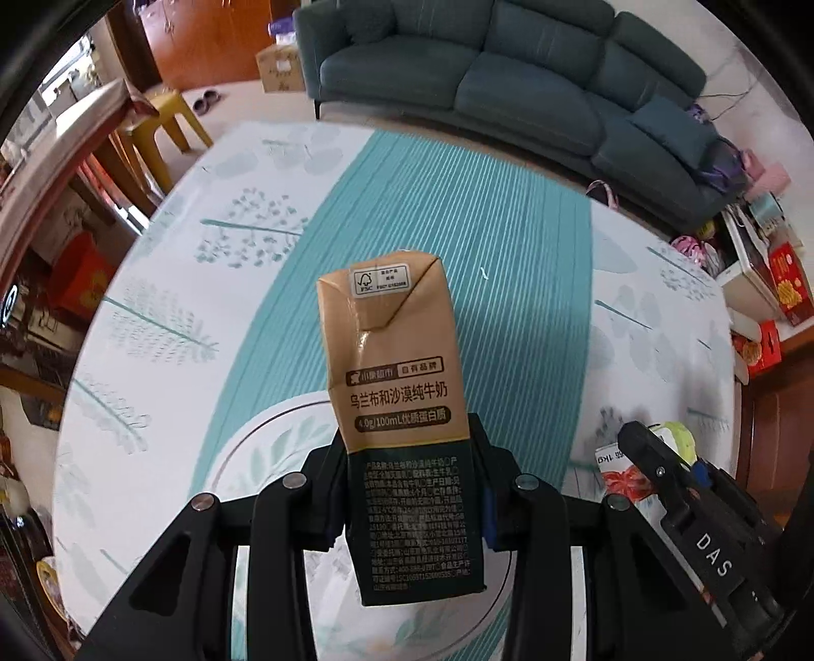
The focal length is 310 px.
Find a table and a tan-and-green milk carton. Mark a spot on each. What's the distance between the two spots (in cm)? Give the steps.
Table: pixel (153, 331), depth ≈ 18.2 cm
Tan-and-green milk carton: pixel (402, 407), depth ≈ 8.5 cm
Offset across the image ≈ 19.4 cm
Depth offset = 18.2 − 8.5 = 9.7 cm
Distance = √(offset across the image² + depth offset²) = √(19.4² + 9.7²) = 21.7 cm
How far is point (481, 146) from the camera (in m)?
1.16
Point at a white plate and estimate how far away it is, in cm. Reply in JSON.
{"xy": [265, 448], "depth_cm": 16.5}
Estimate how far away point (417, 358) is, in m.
0.09
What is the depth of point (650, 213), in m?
1.00
